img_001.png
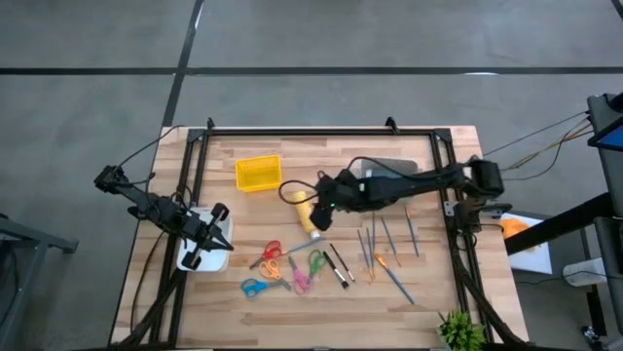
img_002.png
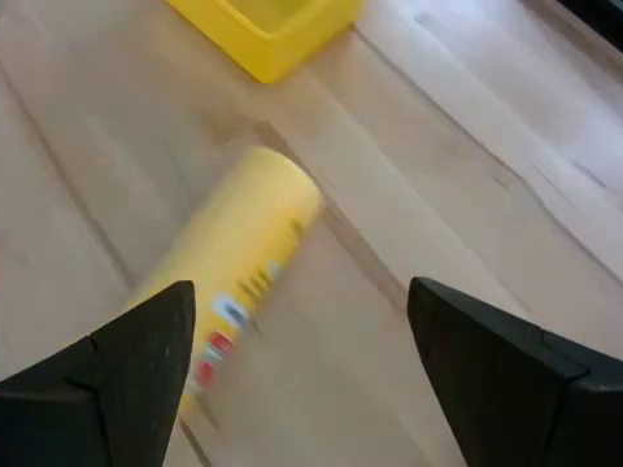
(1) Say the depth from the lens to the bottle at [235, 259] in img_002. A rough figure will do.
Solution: ~18 cm
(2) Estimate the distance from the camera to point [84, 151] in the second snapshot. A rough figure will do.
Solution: ~24 cm
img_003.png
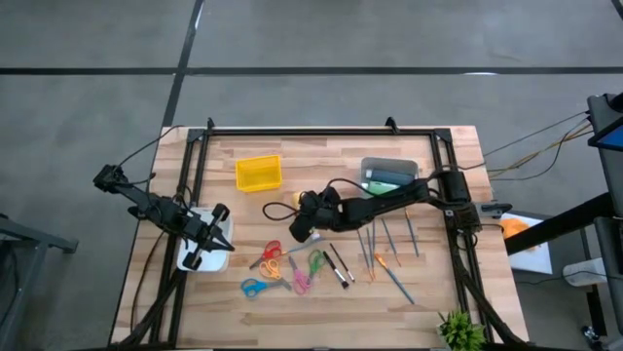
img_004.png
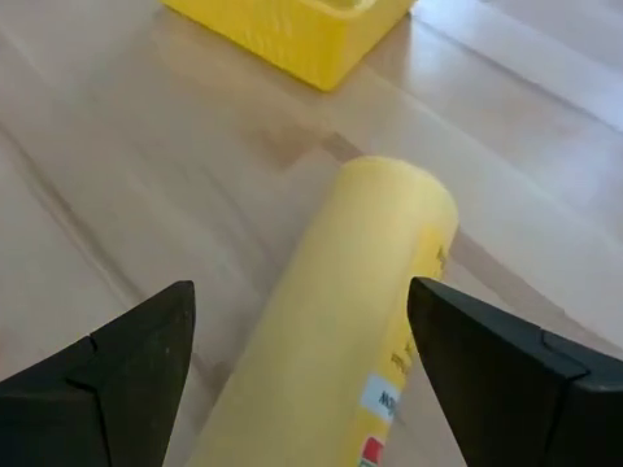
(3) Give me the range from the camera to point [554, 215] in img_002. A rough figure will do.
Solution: ~26 cm
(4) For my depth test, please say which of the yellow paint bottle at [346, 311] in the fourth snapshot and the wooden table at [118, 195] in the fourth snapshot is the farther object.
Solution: the wooden table
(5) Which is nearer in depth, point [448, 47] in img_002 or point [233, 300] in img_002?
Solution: point [233, 300] in img_002
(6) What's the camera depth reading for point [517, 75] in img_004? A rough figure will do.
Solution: ~23 cm
